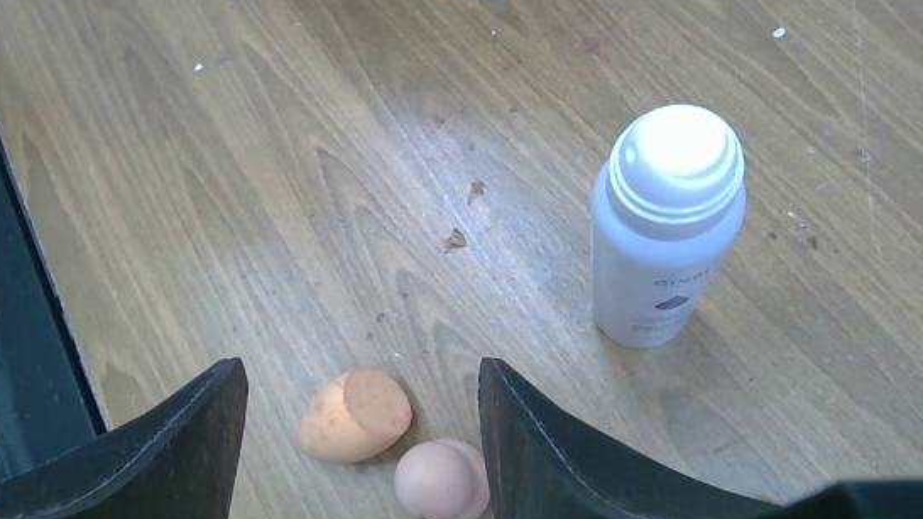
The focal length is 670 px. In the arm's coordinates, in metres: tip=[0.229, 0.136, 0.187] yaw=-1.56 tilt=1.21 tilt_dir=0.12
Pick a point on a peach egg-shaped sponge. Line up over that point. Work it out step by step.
Peach egg-shaped sponge: pixel (360, 411)
Where the gripper would land: (476, 445)
Error right in the image ≈ -0.045 m
Error up in the image ≈ 0.012 m
Image right, in the arm's axes = (cos(yaw), sin(yaw)) = (cos(-1.56), sin(-1.56)) = (0.011, -1.000)
Image up, in the arm's axes = (-sin(yaw), cos(yaw)) = (1.000, 0.011)
Move = error right * image right + error up * image up = -0.045 * (0.011, -1.000) + 0.012 * (1.000, 0.011) = (0.012, 0.045) m
Goal = tip + move = (0.229, 0.136) + (0.012, 0.045) = (0.241, 0.181) m
Length of the move = sqrt(0.012^2 + 0.045^2) = 0.047 m
Lined up to begin with (within 0.02 m)? 0.047 >= 0.02, so no
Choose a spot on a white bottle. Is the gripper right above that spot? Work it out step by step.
White bottle: pixel (670, 191)
Where the gripper would land: (476, 445)
Error right in the image ≈ 0.075 m
Error up in the image ≈ 0.046 m
Image right, in the arm's axes = (cos(yaw), sin(yaw)) = (cos(-1.56), sin(-1.56)) = (0.011, -1.000)
Image up, in the arm's axes = (-sin(yaw), cos(yaw)) = (1.000, 0.011)
Move = error right * image right + error up * image up = 0.075 * (0.011, -1.000) + 0.046 * (1.000, 0.011) = (0.047, -0.074) m
Goal = tip + move = (0.229, 0.136) + (0.047, -0.074) = (0.276, 0.062) m
Length of the move = sqrt(0.047^2 + (-0.074)^2) = 0.088 m
Lined up (within 0.02 m)? 0.088 >= 0.02, so no
